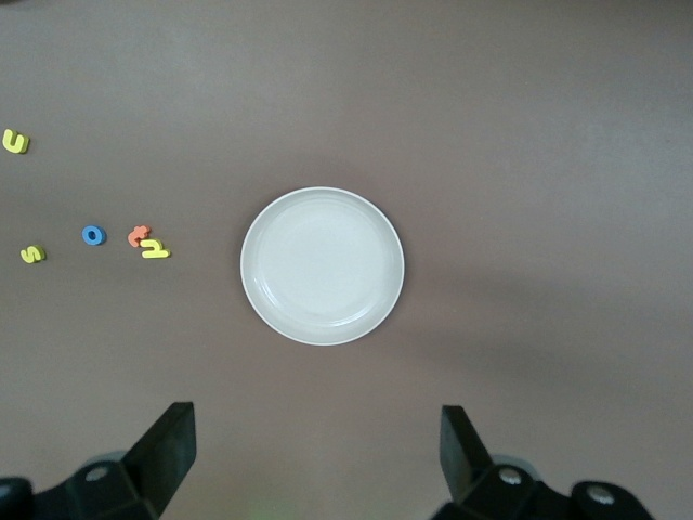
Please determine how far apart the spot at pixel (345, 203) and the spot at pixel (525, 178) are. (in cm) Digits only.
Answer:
22
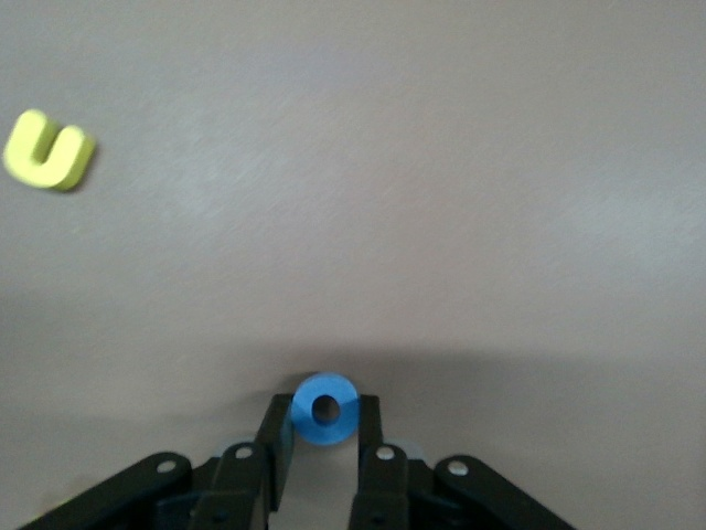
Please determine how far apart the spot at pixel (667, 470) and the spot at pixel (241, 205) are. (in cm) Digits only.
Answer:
20
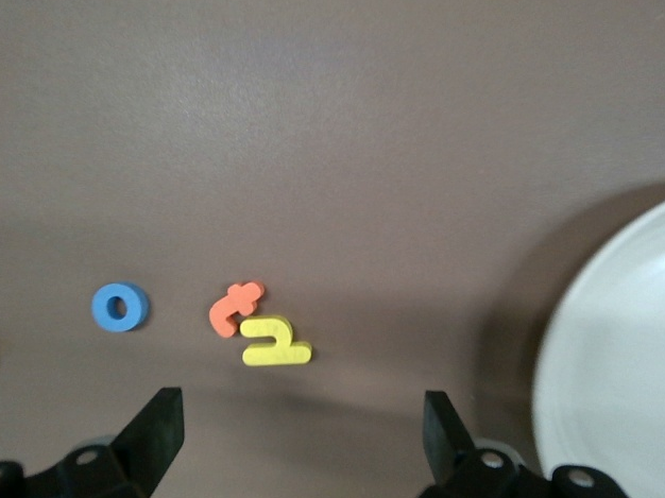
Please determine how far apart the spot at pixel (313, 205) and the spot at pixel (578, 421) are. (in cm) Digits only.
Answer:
17
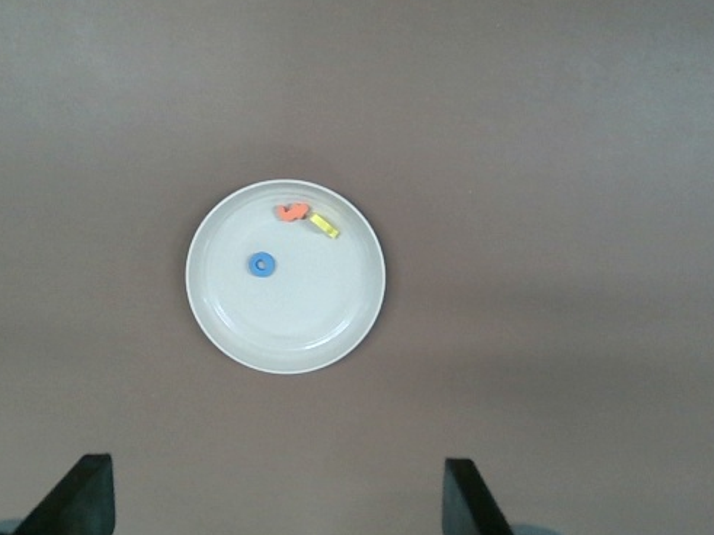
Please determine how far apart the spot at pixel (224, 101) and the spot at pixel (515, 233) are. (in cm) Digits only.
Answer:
32
